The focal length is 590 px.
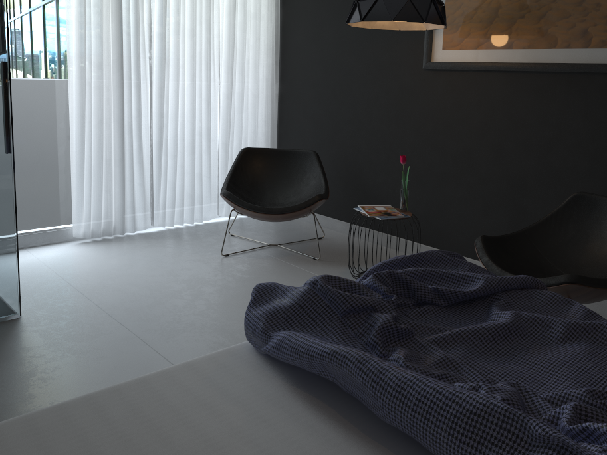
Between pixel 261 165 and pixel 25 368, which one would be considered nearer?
pixel 25 368

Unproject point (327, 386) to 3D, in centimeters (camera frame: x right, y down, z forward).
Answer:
(6, 42, 162)

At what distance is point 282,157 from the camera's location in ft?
15.0

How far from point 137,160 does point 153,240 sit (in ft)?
2.03

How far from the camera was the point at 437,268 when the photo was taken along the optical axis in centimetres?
209

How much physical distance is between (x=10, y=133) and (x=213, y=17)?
2.26m

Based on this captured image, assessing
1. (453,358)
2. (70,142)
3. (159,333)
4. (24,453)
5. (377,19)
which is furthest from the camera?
(70,142)

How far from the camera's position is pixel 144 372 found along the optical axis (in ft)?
8.37

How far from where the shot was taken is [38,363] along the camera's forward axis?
102 inches

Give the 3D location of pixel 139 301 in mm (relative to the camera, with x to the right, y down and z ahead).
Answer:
(-902, 402, 3296)

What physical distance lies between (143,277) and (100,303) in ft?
1.48

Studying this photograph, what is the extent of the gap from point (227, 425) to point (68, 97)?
340cm

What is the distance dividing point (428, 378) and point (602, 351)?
0.67 meters

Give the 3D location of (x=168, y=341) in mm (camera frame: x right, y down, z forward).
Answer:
(-633, 533, 2832)

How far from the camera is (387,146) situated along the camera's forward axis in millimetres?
4315

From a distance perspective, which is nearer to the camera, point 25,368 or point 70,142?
point 25,368

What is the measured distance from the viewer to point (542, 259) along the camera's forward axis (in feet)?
10.3

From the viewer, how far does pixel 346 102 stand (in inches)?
180

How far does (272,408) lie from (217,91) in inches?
145

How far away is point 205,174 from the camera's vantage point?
4.90 meters

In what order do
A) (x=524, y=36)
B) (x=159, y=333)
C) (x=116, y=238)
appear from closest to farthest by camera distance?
(x=159, y=333), (x=524, y=36), (x=116, y=238)

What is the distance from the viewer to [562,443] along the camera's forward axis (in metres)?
1.06

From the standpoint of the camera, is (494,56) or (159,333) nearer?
(159,333)
